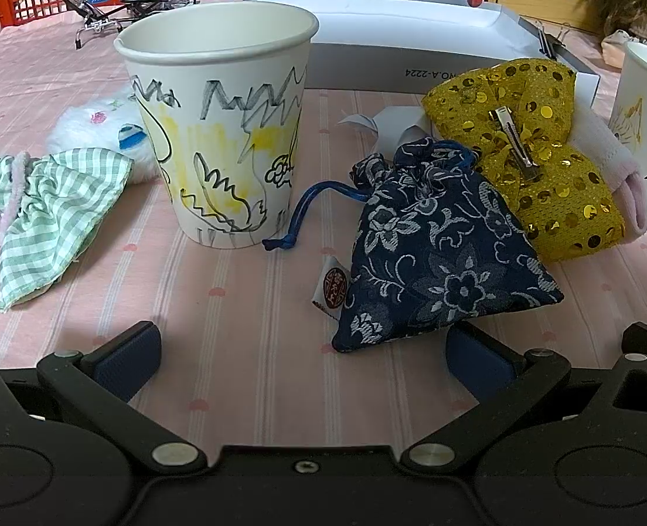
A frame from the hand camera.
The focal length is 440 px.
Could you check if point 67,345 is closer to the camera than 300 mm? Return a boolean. true
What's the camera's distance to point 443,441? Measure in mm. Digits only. 66
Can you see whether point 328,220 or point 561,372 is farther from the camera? point 328,220
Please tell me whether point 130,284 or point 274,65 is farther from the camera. point 130,284
